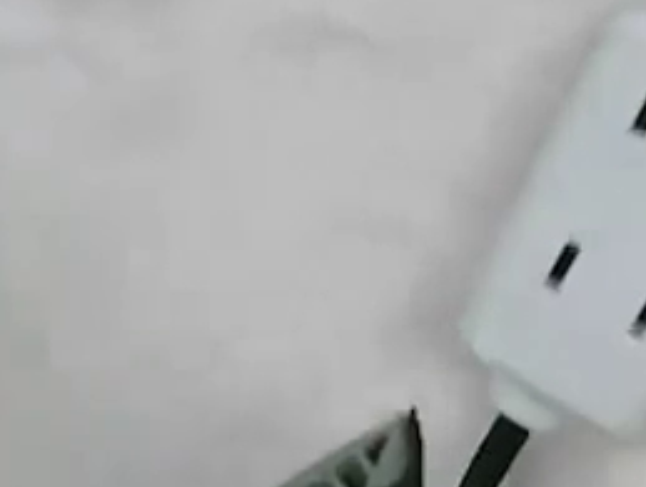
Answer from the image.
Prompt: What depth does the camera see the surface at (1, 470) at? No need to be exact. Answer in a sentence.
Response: Along the camera's viewing axis, the surface at (1, 470) is 0.19 m out.

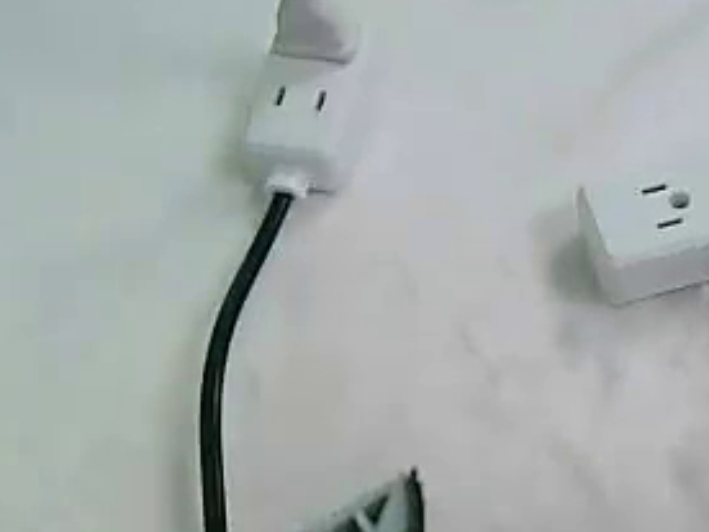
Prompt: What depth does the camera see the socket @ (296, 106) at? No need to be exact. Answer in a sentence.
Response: Along the camera's viewing axis, the socket @ (296, 106) is 0.34 m out.

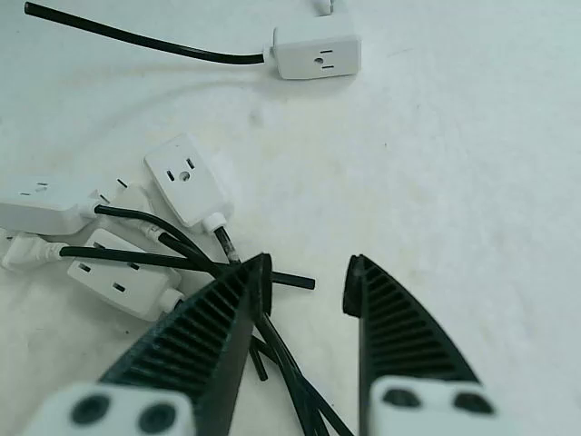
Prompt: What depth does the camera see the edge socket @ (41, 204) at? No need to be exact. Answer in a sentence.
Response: Along the camera's viewing axis, the edge socket @ (41, 204) is 0.20 m out.

